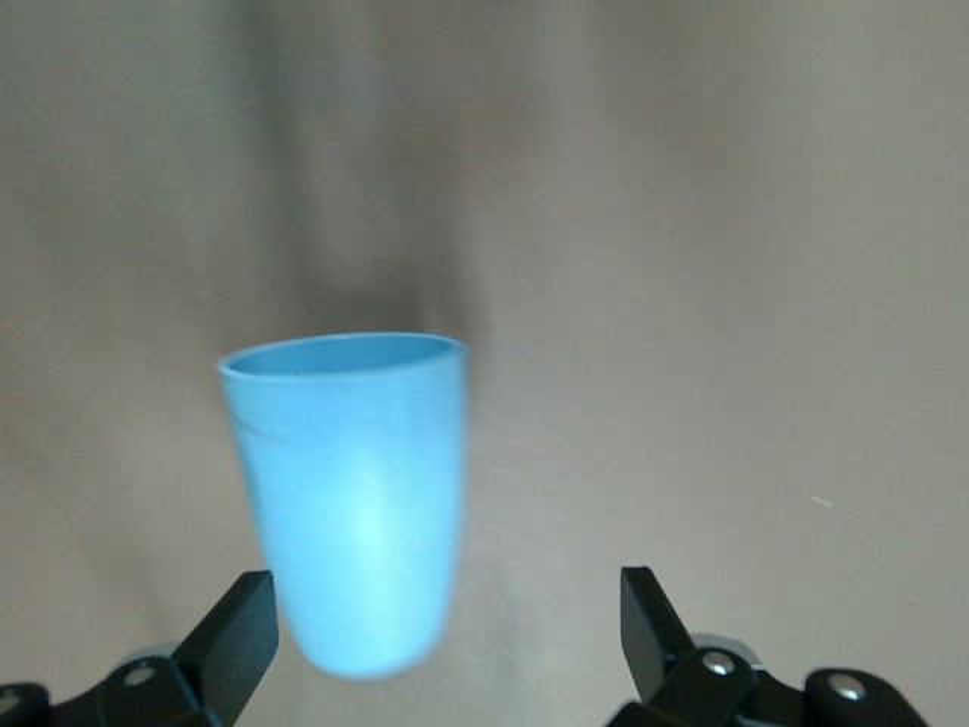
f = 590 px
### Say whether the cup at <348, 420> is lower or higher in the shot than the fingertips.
Higher.

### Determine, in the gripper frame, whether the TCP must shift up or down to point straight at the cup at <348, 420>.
Up.

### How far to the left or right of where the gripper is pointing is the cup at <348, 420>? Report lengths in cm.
2.9 cm to the left.

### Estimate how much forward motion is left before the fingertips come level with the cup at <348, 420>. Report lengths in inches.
0.3 in.

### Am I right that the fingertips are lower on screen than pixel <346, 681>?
No.

